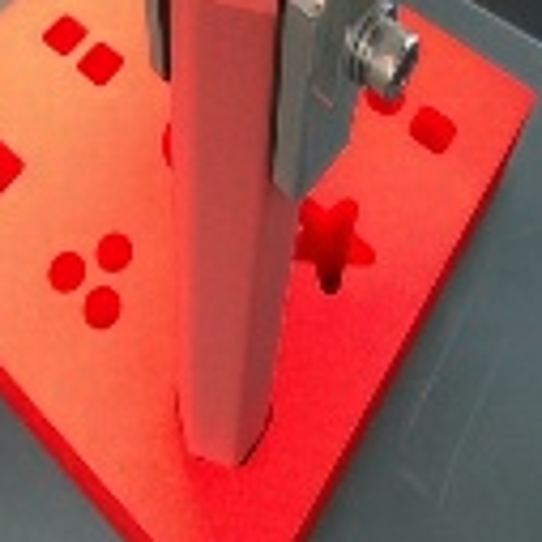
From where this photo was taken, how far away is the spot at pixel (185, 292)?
177 millimeters
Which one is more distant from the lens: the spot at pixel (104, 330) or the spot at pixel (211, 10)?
the spot at pixel (104, 330)
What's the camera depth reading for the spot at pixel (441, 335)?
321 millimeters
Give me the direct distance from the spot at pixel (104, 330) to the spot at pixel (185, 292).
88 millimeters
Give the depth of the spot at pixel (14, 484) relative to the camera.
275 millimeters
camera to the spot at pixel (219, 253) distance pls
162 millimeters
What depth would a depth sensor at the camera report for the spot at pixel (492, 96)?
318 millimeters
